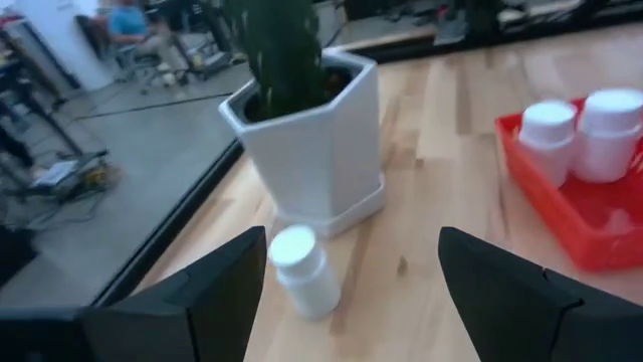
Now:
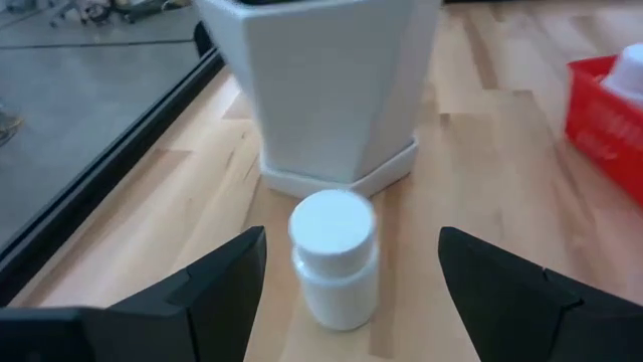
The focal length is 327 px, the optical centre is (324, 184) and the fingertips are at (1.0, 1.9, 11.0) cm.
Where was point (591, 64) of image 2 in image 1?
[507, 120]
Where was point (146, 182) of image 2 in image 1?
[201, 226]
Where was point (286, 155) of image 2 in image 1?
[288, 202]
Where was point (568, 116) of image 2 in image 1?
[506, 158]
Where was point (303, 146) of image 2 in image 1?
[294, 196]
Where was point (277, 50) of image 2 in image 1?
[266, 147]
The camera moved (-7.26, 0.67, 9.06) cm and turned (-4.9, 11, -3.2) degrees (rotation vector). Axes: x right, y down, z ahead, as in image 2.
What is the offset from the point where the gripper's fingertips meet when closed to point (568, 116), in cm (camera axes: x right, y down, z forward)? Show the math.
Same point in image 1: (506, 158)
Lens distortion: small
Corrected for the turn = (506, 158) rotated by (4.9, -11, 3.2) degrees = (434, 141)
Disparity in x = 434 - 568 = -134 px
Pixels from centre = 434 - 324 = 110 px
Depth = (focal length * move right - pixels from centre * move ahead) / disparity = (327 * (-7.26) - 110 * 9.06) / (-134) = (-2374.02 - 996.6) / (-134) = -3370.62 / (-134) = 25.2 cm
Right of the camera ≈ 19.1 cm
Down from the camera ≈ -5.3 cm
Offset = (right, down, depth) - fingertips = (19.1, -5.3, 25.2) - (1.0, 1.9, 11.0) = (18.1, -7.2, 14.2) cm
If I closed now, would that point be between the fingertips? no
